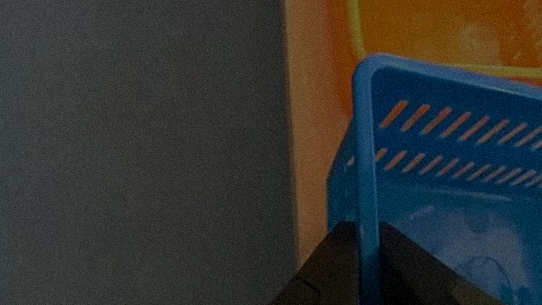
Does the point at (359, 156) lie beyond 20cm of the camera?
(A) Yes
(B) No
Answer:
(B) No
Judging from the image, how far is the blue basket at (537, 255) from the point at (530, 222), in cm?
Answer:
1.3cm.
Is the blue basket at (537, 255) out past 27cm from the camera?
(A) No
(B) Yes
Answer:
(A) No
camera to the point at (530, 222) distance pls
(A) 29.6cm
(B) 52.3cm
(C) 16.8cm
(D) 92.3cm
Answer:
(C) 16.8cm
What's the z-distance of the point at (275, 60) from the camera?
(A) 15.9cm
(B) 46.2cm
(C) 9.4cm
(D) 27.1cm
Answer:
(D) 27.1cm
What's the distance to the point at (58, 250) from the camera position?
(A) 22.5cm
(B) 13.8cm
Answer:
(A) 22.5cm
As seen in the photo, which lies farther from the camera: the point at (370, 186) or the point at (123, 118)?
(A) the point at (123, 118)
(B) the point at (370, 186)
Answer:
(A) the point at (123, 118)
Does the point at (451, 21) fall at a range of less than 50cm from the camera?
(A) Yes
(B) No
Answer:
(A) Yes
